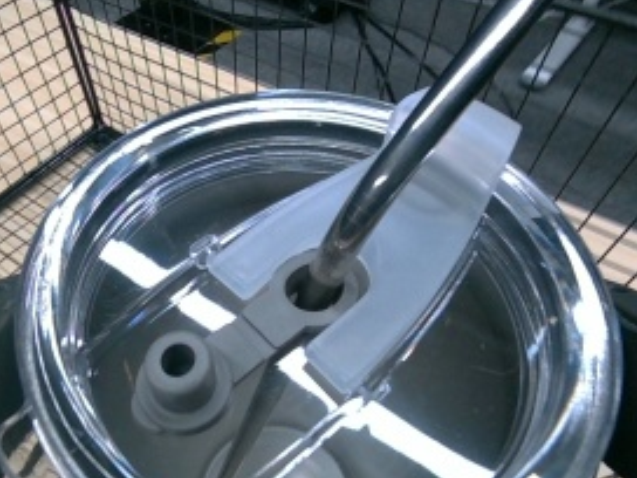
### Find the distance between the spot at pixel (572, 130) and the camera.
About 140 cm.

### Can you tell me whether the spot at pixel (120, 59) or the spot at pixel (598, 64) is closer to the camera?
It's the spot at pixel (120, 59).

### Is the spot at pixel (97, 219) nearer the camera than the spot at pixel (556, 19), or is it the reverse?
It looks like the spot at pixel (97, 219) is nearer.

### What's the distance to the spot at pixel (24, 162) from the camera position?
It's roughly 32 cm from the lens.

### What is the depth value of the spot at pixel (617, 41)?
Roughly 169 cm.

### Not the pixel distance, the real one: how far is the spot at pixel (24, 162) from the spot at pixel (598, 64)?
Looks like 169 cm.

